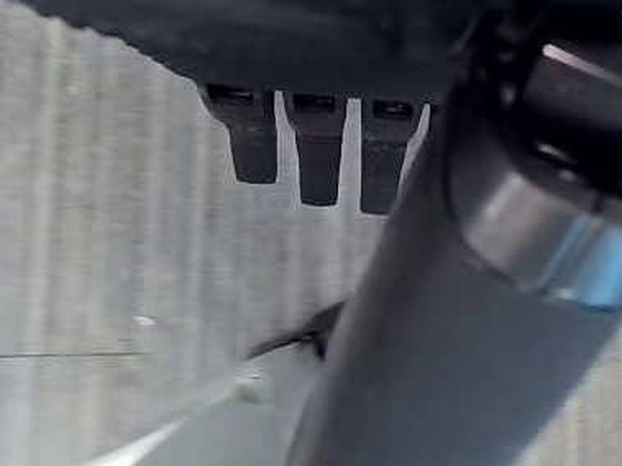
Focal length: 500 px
The camera's distance to the spot at pixel (120, 376) comes out to 65.1cm.
Seen from the camera, the spot at pixel (568, 276) lies at a depth of 4.8cm.
The camera is separated from the spot at pixel (125, 337) by 65.1cm.
From the look of it, the spot at pixel (56, 246) is 66.3cm from the camera.
Between the spot at pixel (548, 306) and the spot at pixel (120, 376), the distance is 66.8cm.
The range from the camera to the spot at pixel (548, 306) is 5.1cm.
The nearer to the camera, of the spot at pixel (378, 94) and the spot at pixel (132, 283), is the spot at pixel (378, 94).
